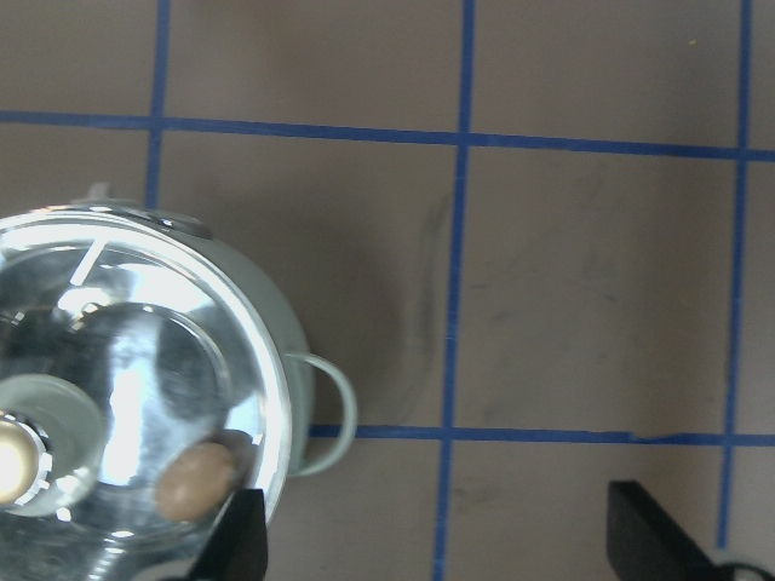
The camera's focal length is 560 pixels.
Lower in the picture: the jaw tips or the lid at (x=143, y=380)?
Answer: the jaw tips
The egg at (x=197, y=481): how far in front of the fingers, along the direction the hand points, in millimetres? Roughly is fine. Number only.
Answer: 171
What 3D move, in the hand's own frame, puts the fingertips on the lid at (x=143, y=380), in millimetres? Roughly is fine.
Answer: 175 to the left, 20 down, 208 forward
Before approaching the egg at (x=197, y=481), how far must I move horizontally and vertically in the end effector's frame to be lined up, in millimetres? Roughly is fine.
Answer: 128 to the left, 72 down
